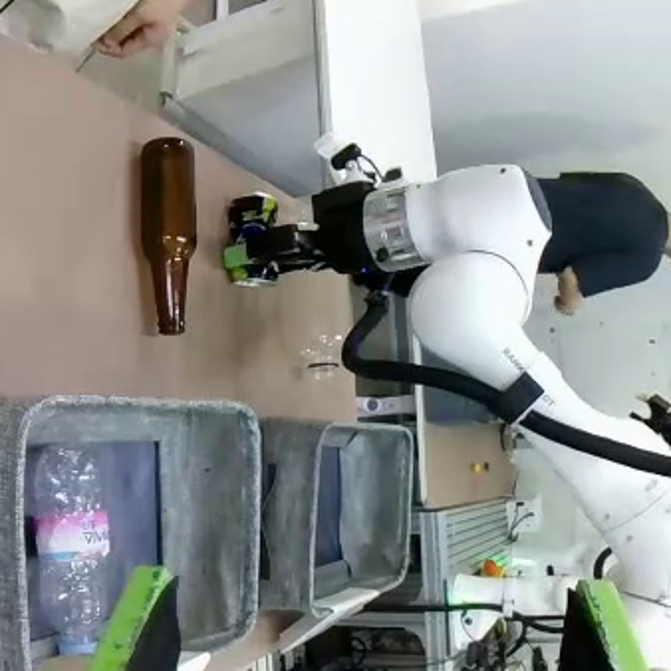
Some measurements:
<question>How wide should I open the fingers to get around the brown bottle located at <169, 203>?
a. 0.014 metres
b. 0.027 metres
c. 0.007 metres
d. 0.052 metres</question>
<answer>d.</answer>
